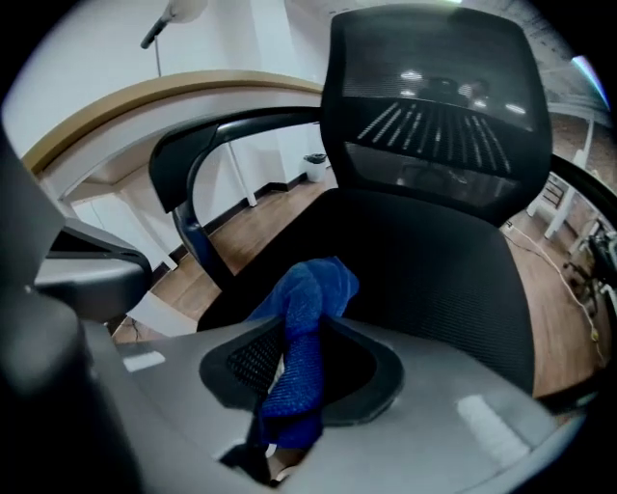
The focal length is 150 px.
Question: Quick one: depth of the point at (x=371, y=171)? Answer in a sentence.
Answer: The point at (x=371, y=171) sits about 0.309 meters away.

Question: Quick one: depth of the blue cloth seen at (x=306, y=293)? Answer in a sentence.
Answer: The blue cloth seen at (x=306, y=293) sits about 0.085 meters away.

Question: Quick one: depth of the point at (x=254, y=195)? Answer in a sentence.
Answer: The point at (x=254, y=195) sits about 1.423 meters away.

Question: Quick one: depth of the point at (x=233, y=220)? Answer in a sentence.
Answer: The point at (x=233, y=220) sits about 1.239 meters away.

